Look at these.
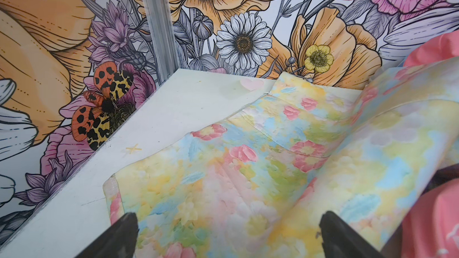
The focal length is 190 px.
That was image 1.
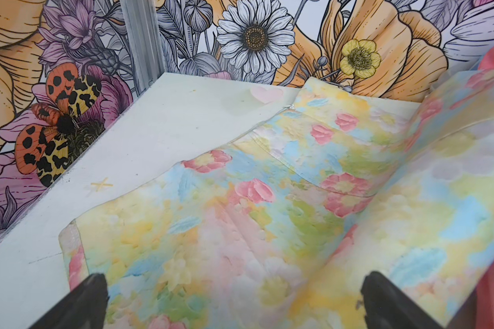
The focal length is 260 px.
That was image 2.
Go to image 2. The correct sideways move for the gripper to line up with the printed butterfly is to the left.
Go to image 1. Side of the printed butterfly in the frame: left.
